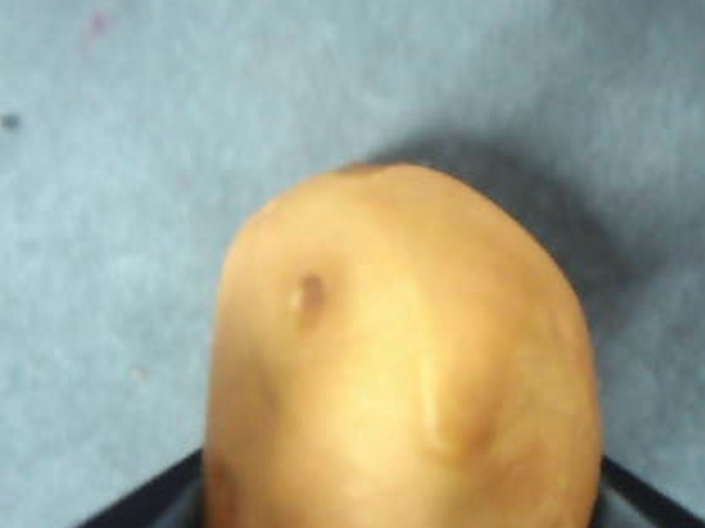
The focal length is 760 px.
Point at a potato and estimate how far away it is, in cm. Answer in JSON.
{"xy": [403, 438], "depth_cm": 8.6}
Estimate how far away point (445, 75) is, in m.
0.135
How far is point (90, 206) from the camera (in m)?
0.147
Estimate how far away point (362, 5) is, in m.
0.134
